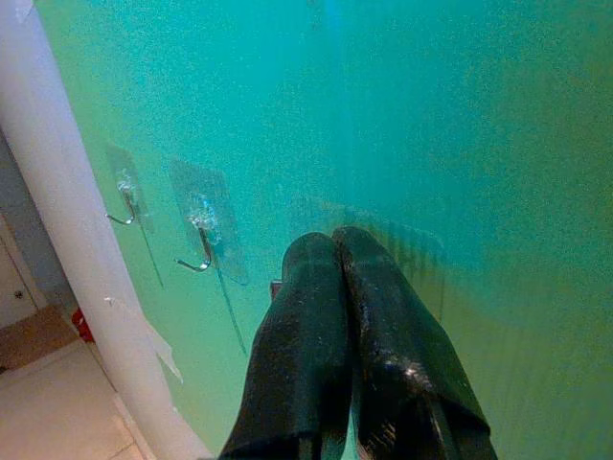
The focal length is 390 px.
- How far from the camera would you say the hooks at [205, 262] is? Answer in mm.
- 193mm.
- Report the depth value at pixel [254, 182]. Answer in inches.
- 5.4in.
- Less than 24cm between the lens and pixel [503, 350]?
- Yes.
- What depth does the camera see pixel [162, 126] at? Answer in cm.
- 17.3cm.
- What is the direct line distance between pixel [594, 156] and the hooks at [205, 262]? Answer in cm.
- 16.4cm.
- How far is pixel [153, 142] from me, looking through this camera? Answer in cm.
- 18.6cm.
